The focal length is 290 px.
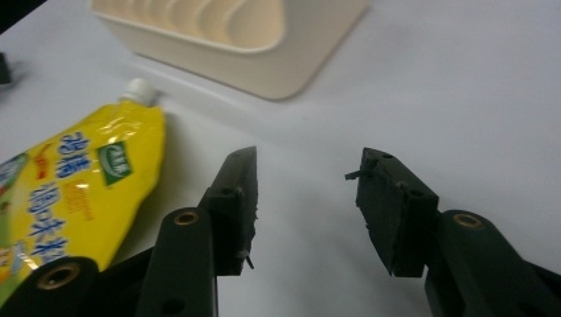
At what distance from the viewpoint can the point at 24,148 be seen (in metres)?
0.260

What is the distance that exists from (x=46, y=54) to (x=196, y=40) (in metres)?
0.313

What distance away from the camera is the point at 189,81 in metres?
0.248

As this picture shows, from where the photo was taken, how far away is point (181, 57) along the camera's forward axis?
223mm

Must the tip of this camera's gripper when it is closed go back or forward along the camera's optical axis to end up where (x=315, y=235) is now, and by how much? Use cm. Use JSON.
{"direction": "forward", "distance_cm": 4.0}

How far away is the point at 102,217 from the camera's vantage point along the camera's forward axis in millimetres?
174

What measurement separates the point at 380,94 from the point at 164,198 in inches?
6.23

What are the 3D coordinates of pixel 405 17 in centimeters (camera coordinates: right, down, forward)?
(9.7, -10.9, 22.0)

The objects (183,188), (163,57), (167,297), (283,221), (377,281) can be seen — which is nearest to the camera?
(167,297)

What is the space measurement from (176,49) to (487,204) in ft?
0.719

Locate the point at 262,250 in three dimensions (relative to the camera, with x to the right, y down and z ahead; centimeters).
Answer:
(-0.9, 5.0, 15.5)

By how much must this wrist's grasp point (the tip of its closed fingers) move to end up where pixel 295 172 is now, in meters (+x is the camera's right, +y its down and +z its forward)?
(0.001, 0.002, 0.063)

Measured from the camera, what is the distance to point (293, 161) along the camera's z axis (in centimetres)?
18.0

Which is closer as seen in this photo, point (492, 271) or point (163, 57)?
point (492, 271)

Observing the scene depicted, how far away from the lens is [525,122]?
0.504 feet

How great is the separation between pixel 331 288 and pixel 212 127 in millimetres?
137

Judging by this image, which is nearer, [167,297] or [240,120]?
[167,297]

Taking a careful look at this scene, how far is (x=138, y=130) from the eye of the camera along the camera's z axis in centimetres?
21.1

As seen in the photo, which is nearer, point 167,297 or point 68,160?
point 167,297

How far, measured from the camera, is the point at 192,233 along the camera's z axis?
65 mm

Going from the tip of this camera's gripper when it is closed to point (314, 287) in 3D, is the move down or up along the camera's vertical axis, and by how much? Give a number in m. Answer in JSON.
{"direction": "down", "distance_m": 0.056}

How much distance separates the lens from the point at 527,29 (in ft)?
0.605

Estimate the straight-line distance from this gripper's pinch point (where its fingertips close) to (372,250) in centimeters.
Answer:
6.1

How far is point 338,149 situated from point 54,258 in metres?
0.177

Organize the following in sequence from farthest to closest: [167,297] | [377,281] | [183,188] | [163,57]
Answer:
[163,57] → [183,188] → [377,281] → [167,297]

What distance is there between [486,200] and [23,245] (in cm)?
25.7

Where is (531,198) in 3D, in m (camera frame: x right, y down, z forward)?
(0.118, 0.019, 0.134)
